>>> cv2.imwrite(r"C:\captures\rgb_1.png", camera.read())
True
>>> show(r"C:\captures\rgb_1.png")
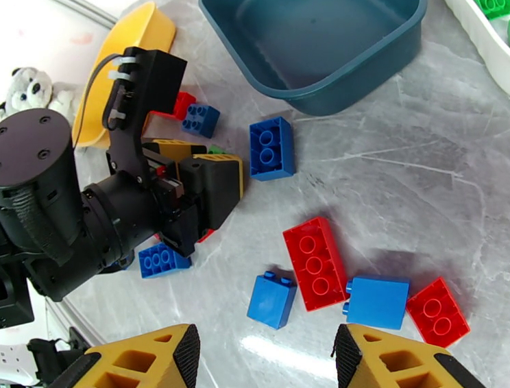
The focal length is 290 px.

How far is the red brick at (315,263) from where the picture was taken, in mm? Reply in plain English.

It's roughly 206 mm from the lens.

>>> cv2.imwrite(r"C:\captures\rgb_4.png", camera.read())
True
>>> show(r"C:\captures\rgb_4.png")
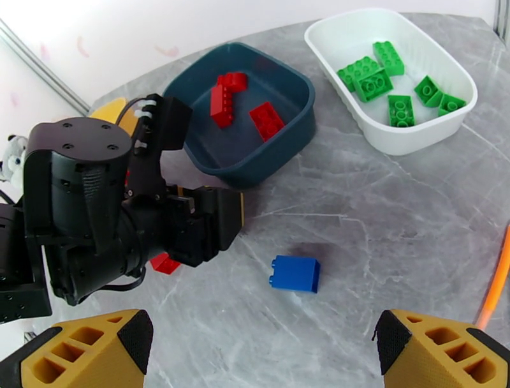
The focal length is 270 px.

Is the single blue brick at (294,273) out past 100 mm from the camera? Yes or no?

Yes.

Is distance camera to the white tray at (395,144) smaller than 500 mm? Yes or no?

Yes.

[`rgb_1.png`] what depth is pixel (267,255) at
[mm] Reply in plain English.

Roughly 247 mm.

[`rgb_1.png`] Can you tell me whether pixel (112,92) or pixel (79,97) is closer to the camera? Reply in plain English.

pixel (112,92)

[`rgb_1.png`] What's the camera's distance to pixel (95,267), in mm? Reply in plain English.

Approximately 167 mm.

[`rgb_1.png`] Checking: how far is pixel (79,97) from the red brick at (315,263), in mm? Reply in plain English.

Around 505 mm.

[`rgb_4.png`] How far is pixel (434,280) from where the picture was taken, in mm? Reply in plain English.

Roughly 212 mm.

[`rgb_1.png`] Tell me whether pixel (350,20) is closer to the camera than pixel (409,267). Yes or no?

No.

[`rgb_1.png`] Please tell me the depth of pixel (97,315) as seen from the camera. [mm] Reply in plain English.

Maybe 392 mm.

